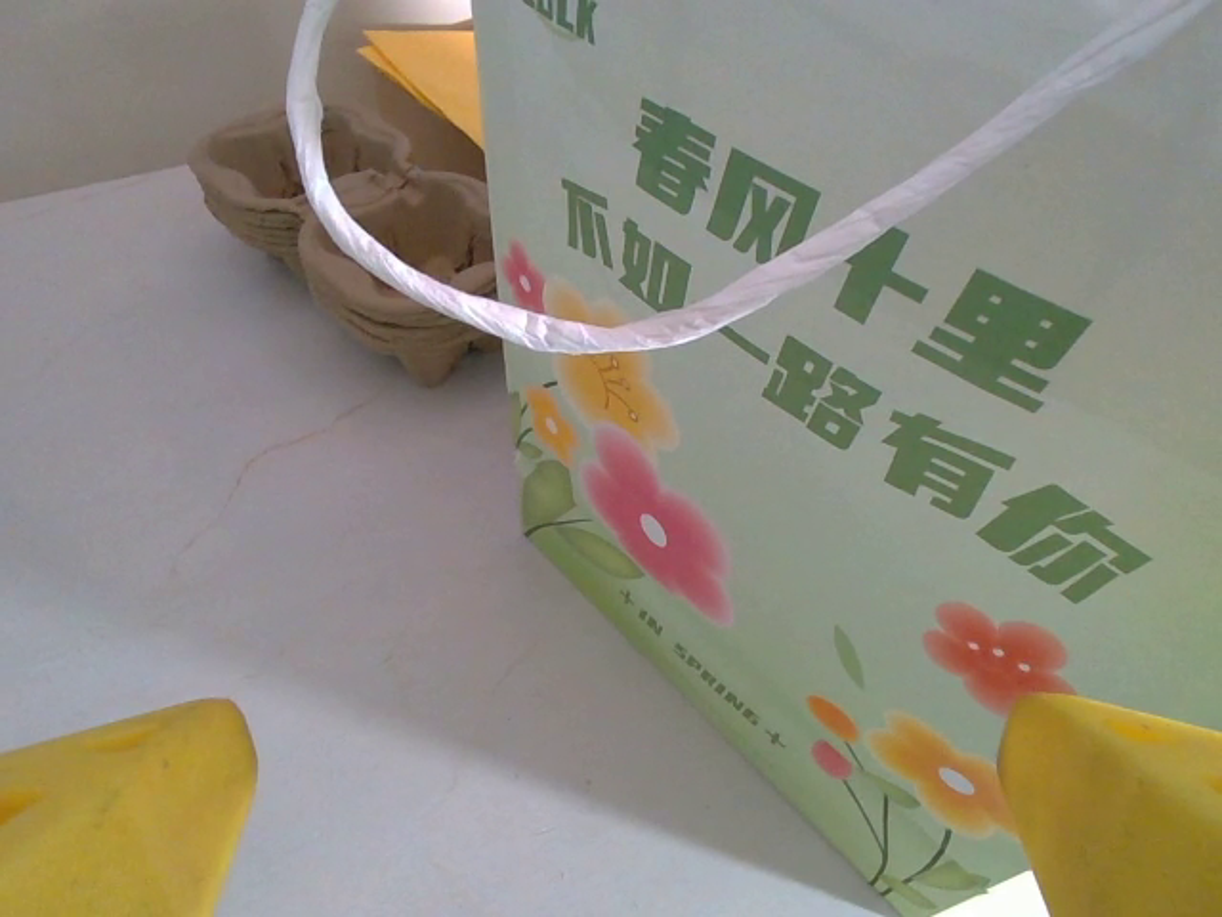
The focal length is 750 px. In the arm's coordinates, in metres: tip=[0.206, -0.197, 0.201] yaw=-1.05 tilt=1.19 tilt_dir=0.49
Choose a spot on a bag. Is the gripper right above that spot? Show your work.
Bag: at (909, 497)
Going straight down, the gripper lands: below the picture
Offset right in the picture ≈ 0.055 m
Offset up in the picture ≈ 0.052 m
Picture right, in the arm's axes = (cos(yaw), sin(yaw)) = (cos(-1.05), sin(-1.05)) = (0.498, -0.867)
Picture up, in the arm's axes = (-sin(yaw), cos(yaw)) = (0.867, 0.498)
Move = offset right × picture right + offset up × picture up = 0.055 × (0.498, -0.867) + 0.052 × (0.867, 0.498) = (0.072, -0.022) m
Goal = tip + move = (0.206, -0.197) + (0.072, -0.022) = (0.278, -0.219) m
Distance to move = √(0.072² + (-0.022)²) = 0.075 m
Lined up (within 0.02 m)? 0.075 ≥ 0.02, so no
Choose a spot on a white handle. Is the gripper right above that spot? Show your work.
White handle: at (1138, 33)
Going straight down, the gripper lands: below the picture
Offset right in the picture ≈ 0.047 m
Offset up in the picture ≈ 0.047 m
Picture right, in the arm's axes = (cos(yaw), sin(yaw)) = (cos(-1.05), sin(-1.05)) = (0.498, -0.867)
Picture up, in the arm's axes = (-sin(yaw), cos(yaw)) = (0.867, 0.498)
Move = offset right × picture right + offset up × picture up = 0.047 × (0.498, -0.867) + 0.047 × (0.867, 0.498) = (0.064, -0.017) m
Goal = tip + move = (0.206, -0.197) + (0.064, -0.017) = (0.270, -0.214) m
Distance to move = √(0.064² + (-0.017)²) = 0.066 m
Lined up (within 0.02 m)? 0.066 ≥ 0.02, so no
